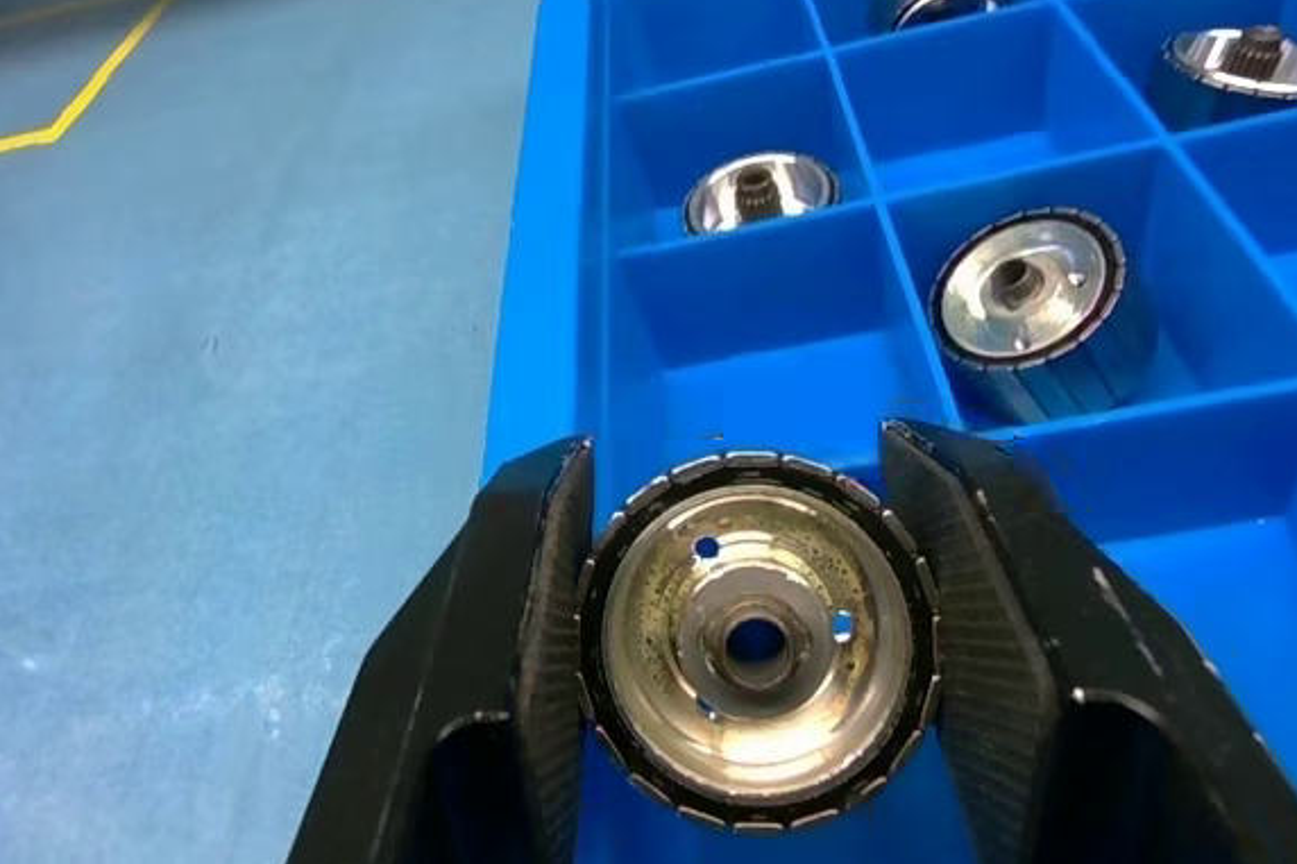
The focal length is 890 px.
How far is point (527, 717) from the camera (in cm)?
6.6
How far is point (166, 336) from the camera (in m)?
0.26
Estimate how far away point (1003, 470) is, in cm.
8.5
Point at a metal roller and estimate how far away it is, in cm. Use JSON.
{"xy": [758, 665], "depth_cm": 9.1}
